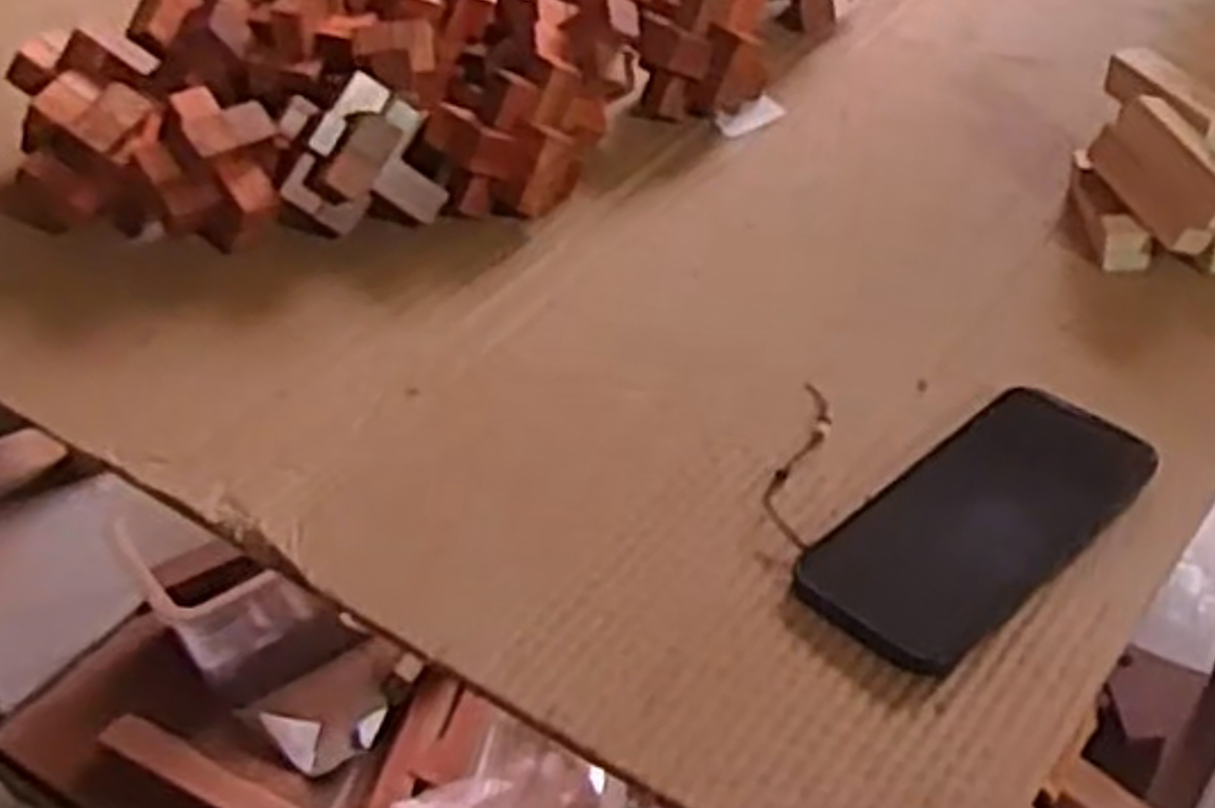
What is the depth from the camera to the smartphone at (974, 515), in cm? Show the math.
Opposite edges: (847, 637), (1098, 417)
Actual size across the view ≈ 14.1 cm
Apparent size = sqrt((1098 - 847)^2 + (637 - 417)^2) = 334 px
Focal length ≈ 1460 px
Depth = focal length * actual size / apparent size = 1460 * 14.1 / 334 = 61.6 cm
